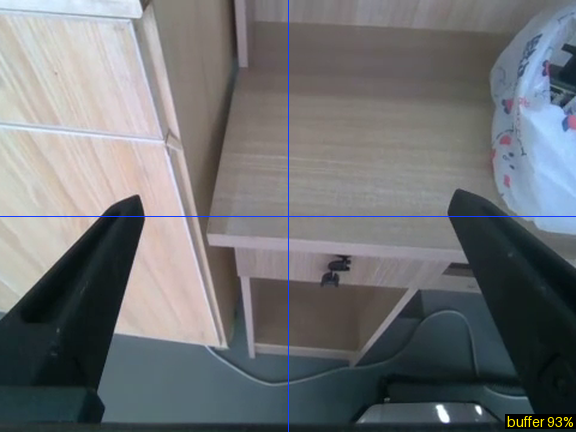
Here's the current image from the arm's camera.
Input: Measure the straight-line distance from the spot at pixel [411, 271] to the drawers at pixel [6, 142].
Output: 53.5 centimetres.
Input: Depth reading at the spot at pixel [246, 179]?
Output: 52.6 centimetres.
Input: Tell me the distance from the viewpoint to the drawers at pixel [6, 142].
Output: 43.0 centimetres.
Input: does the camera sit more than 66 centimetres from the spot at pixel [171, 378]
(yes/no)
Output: Yes.
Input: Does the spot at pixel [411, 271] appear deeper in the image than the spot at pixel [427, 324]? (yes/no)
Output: No.
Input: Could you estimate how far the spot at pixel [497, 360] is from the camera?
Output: 113.6 centimetres.
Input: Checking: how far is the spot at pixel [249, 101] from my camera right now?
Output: 61.4 centimetres.
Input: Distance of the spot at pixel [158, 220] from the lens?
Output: 53.5 centimetres.
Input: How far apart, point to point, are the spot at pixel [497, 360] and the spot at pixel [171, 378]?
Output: 89.0 centimetres.
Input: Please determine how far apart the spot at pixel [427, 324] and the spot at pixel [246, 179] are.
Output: 87.3 centimetres.
